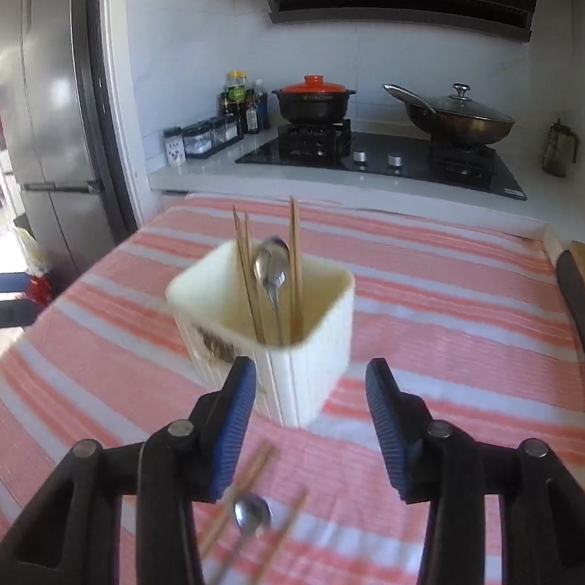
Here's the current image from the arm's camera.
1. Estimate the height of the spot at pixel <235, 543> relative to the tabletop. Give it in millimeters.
Its height is 0 mm.
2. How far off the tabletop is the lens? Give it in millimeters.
It's 314 mm up.
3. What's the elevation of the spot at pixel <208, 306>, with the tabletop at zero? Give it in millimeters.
It's 73 mm up.
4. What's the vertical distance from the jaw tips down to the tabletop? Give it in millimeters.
The tips are 207 mm up.
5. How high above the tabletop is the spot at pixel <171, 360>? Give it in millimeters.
It's 0 mm up.
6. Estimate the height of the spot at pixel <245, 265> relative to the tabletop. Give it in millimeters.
It's 105 mm up.
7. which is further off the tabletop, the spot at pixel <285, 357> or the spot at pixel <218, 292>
It's the spot at pixel <285, 357>.
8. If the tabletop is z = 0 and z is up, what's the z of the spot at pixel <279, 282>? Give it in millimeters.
Its height is 102 mm.
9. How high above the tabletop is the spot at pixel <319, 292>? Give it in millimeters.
Its height is 94 mm.
